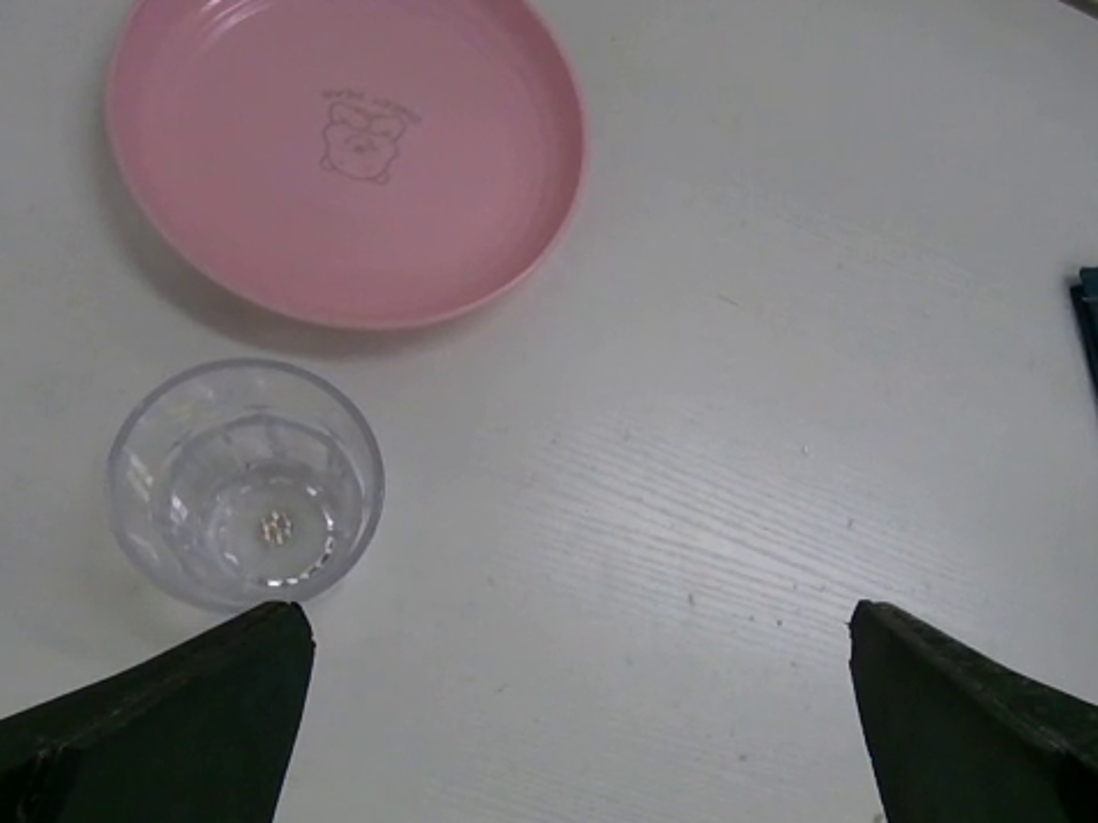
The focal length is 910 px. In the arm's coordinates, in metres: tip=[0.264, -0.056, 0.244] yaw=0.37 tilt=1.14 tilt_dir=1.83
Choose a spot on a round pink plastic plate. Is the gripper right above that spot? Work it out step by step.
Round pink plastic plate: pixel (342, 130)
Going straight down, the gripper lands at: (459, 695)
Offset right in the picture ≈ -0.063 m
Offset up in the picture ≈ 0.250 m
Picture right, in the arm's axes = (cos(yaw), sin(yaw)) = (cos(0.37), sin(0.37)) = (0.932, 0.362)
Picture up, in the arm's axes = (-sin(yaw), cos(yaw)) = (-0.362, 0.932)
Move = offset right × picture right + offset up × picture up = -0.063 × (0.932, 0.362) + 0.250 × (-0.362, 0.932) = (-0.149, 0.210) m
Target = tip + move = (0.264, -0.056) + (-0.149, 0.210) = (0.115, 0.154) m
Length of the move = √((-0.149)² + 0.210²) = 0.257 m
Lined up (within 0.02 m)? 0.257 ≥ 0.02, so no
